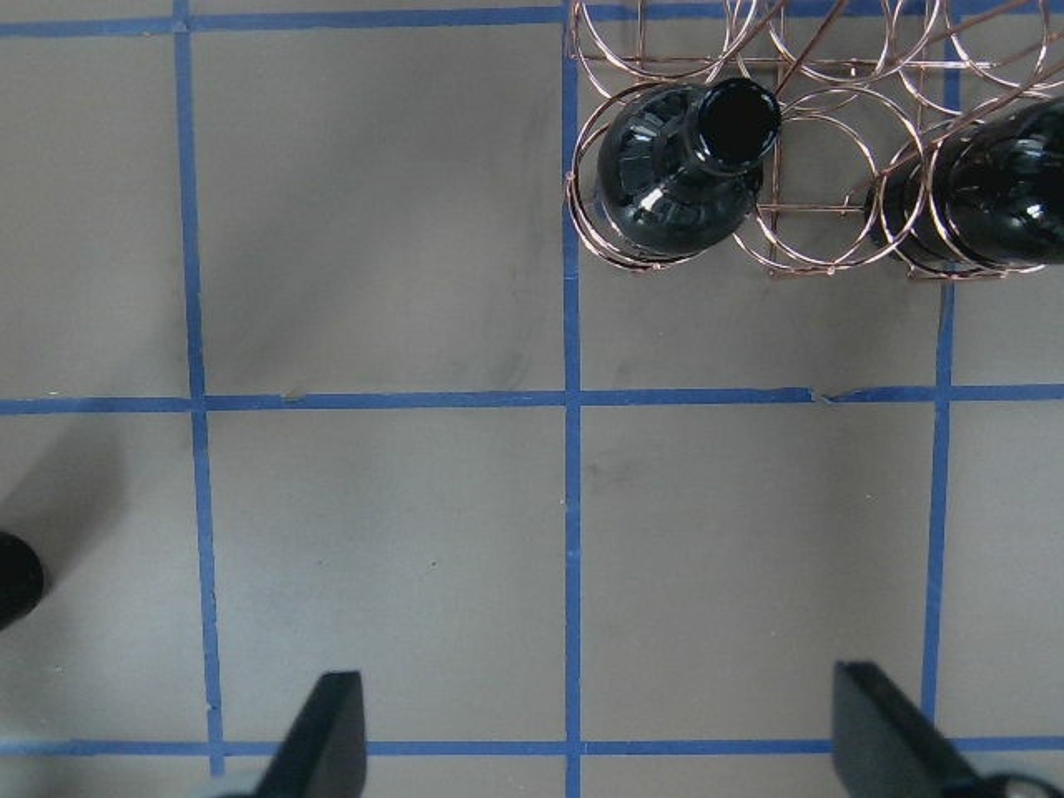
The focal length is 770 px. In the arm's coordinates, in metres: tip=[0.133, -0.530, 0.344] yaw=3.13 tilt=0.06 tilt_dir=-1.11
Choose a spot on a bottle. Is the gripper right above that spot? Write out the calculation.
Bottle: pixel (715, 128)
Where the gripper would land: (569, 465)
Offset right in the picture: about 0.042 m
Offset up in the picture: about 0.138 m
Picture right, in the arm's axes = (cos(yaw), sin(yaw)) = (cos(3.13), sin(3.13)) = (-1.000, 0.012)
Picture up, in the arm's axes = (-sin(yaw), cos(yaw)) = (-0.012, -1.000)
Move = offset right * picture right + offset up * picture up = 0.042 * (-1.000, 0.012) + 0.138 * (-0.012, -1.000) = (-0.044, -0.137) m
New position = tip + move = (0.133, -0.530) + (-0.044, -0.137) = (0.089, -0.667) m
Distance to move = sqrt((-0.044)^2 + (-0.137)^2) = 0.144 m
Lined up (within 0.02 m)? 0.144 >= 0.02, so no
